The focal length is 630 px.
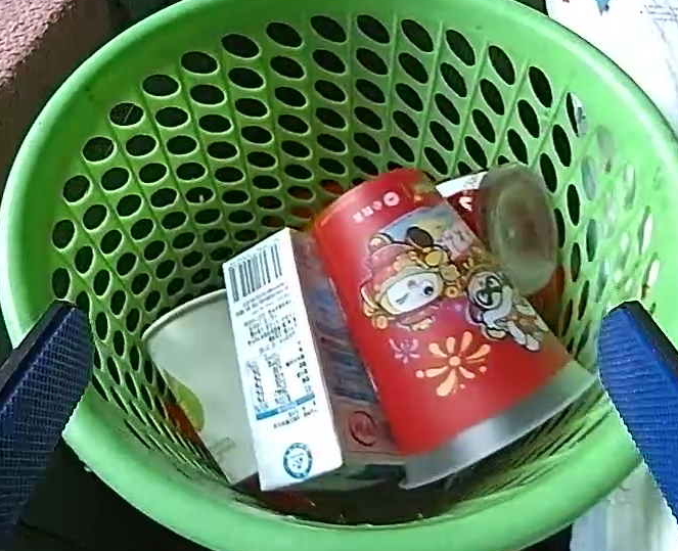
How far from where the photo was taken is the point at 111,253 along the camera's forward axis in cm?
28.4

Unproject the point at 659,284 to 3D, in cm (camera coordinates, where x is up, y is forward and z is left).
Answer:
(-0.8, 21.7, -11.9)

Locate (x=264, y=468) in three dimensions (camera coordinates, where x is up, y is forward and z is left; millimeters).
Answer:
(-78, 243, 29)

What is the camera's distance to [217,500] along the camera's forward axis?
0.166m

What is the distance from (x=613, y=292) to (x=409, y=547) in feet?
0.511

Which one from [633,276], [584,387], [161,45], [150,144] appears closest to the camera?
[584,387]

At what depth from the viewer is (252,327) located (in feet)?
0.874

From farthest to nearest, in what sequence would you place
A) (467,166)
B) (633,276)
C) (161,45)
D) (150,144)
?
(467,166) > (150,144) > (161,45) > (633,276)

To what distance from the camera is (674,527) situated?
0.175 metres

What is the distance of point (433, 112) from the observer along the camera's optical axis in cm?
33.5

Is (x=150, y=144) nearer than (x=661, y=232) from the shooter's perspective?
No

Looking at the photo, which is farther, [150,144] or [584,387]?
[150,144]

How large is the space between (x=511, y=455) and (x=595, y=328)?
3.25 inches

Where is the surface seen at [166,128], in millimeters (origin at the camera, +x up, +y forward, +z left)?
(70, 297, 86)

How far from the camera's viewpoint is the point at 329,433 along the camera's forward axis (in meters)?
0.231

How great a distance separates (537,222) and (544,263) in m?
0.021

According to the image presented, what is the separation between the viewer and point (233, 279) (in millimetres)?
280

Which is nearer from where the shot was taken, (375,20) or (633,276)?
(633,276)

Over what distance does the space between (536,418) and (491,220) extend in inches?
4.05

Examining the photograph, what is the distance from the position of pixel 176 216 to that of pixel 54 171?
111 mm

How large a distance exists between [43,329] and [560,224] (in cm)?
27.0

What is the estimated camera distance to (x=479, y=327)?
0.224 m

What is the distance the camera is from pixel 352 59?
0.317 meters
